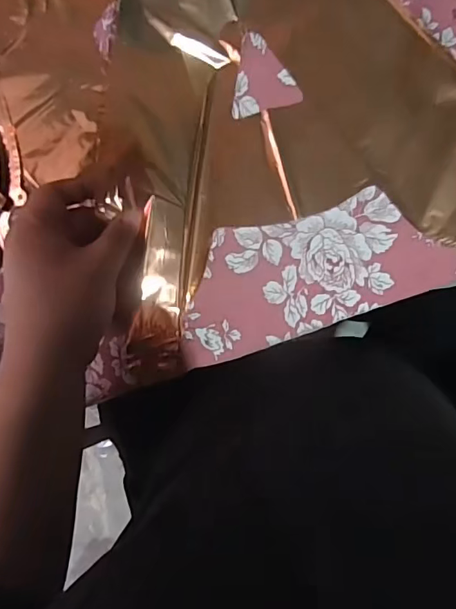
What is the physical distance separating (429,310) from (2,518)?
577mm

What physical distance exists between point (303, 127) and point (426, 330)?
400 millimetres

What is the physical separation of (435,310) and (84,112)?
1.698 feet

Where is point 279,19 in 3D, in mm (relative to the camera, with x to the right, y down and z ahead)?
(46, -246, 397)

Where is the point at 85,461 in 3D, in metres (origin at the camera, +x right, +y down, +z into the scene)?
(-0.397, 0.447, 1.306)

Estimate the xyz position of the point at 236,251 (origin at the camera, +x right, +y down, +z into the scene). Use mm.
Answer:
(9, -46, 401)

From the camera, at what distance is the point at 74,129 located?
0.430 meters

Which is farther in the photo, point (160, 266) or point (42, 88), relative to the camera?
point (42, 88)

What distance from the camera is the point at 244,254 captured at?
15.78 inches

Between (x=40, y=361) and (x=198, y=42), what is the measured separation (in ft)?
0.948

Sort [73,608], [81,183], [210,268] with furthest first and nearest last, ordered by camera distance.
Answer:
[210,268] → [81,183] → [73,608]

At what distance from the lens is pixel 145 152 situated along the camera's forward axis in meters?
0.374

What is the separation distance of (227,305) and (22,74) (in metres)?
0.280

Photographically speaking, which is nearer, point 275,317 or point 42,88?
point 275,317

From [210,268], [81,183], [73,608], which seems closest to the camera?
[73,608]

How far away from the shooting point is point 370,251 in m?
0.382

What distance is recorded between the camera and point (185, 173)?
0.386 metres

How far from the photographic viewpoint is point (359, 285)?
0.382m

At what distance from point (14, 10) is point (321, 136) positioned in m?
0.293

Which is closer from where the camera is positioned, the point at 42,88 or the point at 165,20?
the point at 165,20

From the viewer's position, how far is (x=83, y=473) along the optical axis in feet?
4.244

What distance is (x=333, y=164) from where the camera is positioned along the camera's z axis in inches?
15.25

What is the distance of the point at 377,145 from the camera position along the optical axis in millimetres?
382
